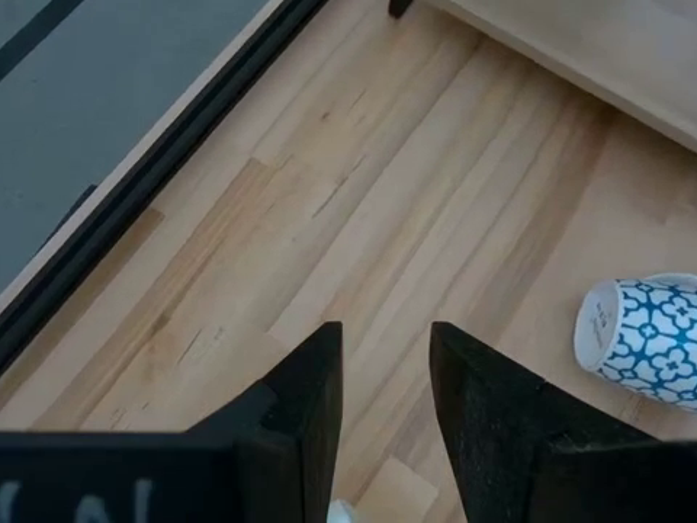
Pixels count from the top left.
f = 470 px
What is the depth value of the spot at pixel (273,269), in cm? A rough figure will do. 35 cm, roughly.
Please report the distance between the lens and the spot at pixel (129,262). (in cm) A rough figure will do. Maybe 35 cm.
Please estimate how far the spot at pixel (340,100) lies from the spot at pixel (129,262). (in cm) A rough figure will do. The distance is about 21 cm.
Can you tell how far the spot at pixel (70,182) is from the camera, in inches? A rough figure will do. Around 49 in.
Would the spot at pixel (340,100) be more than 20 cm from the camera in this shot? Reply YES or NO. YES
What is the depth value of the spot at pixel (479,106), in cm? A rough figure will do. It's roughly 39 cm from the lens.
